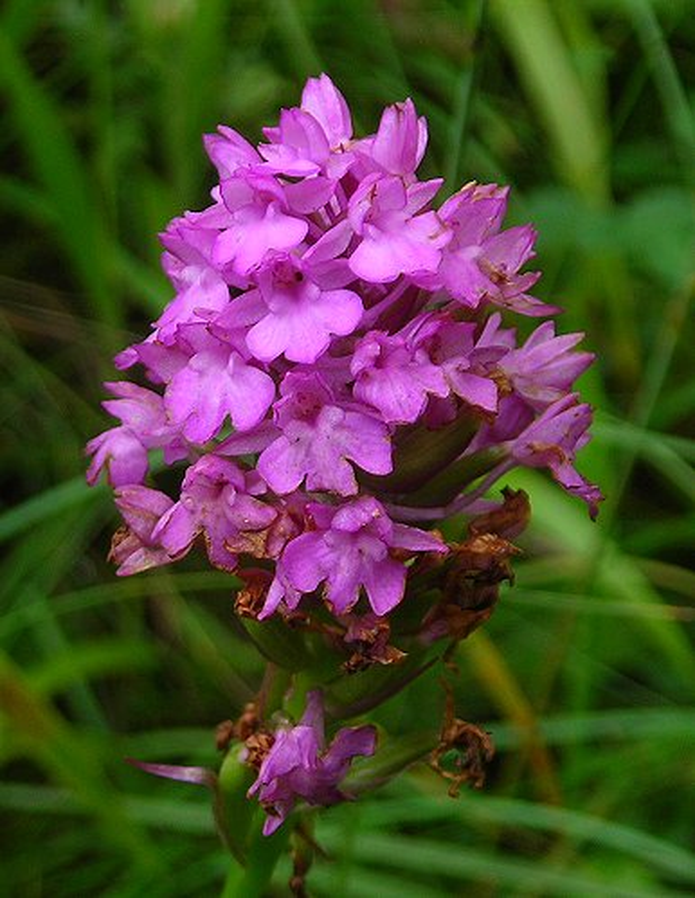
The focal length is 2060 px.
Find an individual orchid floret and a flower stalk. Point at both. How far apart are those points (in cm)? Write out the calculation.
Individual orchid floret: pixel (348, 558), depth: about 15.8 cm
Flower stalk: pixel (339, 443), depth: about 15.8 cm
Gap across the image: about 0.9 cm
Depth gap = 15.8 - 15.8 = 0.0 cm
Total distance = sqrt(gap across the image^2 + depth gap^2) = sqrt(0.9^2 + 0.0^2) = 0.9 cm
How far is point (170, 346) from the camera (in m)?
0.166
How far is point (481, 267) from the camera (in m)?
0.166
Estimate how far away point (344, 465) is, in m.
0.158
